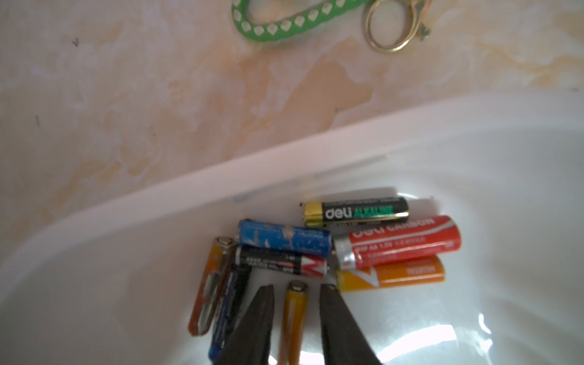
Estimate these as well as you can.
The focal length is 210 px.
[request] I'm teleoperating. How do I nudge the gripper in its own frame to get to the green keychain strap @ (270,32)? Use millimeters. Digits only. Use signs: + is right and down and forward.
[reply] (-11, -103, 54)
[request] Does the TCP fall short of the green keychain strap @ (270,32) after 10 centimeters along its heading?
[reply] no
